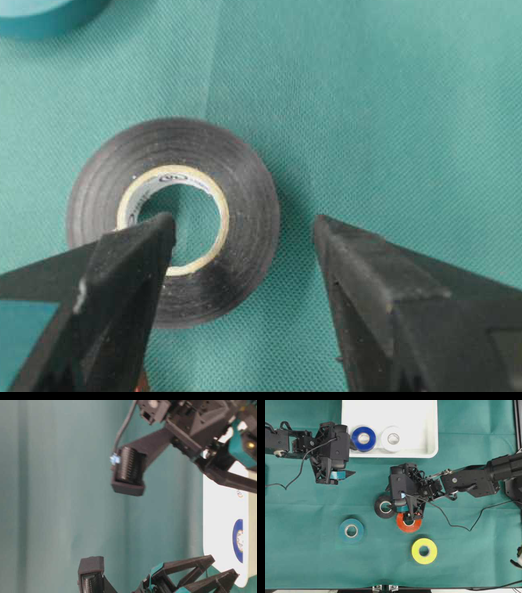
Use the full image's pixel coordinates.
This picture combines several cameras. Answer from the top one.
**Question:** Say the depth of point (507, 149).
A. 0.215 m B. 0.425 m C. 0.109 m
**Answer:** A. 0.215 m

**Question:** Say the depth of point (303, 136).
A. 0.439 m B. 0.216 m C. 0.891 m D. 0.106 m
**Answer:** B. 0.216 m

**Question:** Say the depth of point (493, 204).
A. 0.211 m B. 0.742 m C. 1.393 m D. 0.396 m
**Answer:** A. 0.211 m

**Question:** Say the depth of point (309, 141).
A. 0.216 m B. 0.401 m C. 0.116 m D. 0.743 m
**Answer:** A. 0.216 m

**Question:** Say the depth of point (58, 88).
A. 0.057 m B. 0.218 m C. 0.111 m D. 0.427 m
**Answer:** B. 0.218 m

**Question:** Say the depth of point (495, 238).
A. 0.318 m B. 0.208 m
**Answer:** B. 0.208 m

